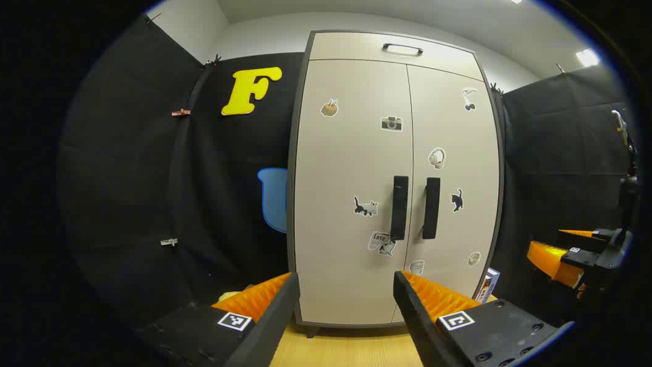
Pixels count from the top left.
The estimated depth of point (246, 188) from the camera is 32.0 inches.
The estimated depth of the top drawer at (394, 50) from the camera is 15.8 inches.
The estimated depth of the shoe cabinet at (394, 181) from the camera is 14.3 inches.
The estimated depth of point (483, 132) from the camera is 14.4 inches.
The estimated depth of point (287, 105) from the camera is 32.2 inches.
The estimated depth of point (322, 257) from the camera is 16.3 inches.
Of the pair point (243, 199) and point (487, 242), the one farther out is point (243, 199).
